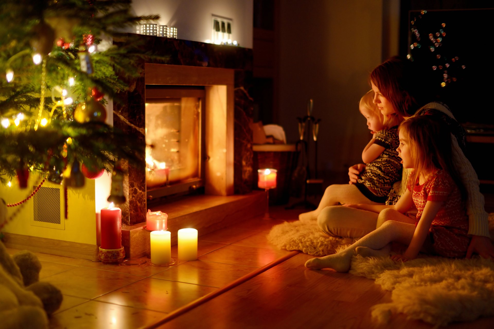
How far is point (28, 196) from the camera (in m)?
2.600
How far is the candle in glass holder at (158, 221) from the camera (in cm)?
276.8
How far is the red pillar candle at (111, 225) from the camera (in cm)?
264.3
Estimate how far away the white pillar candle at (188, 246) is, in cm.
271.5
